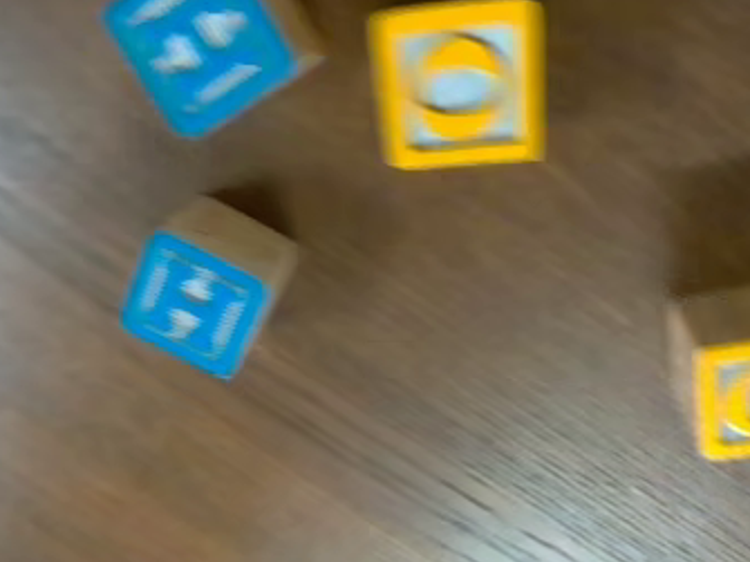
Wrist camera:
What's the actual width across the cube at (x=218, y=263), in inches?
1.3 inches.
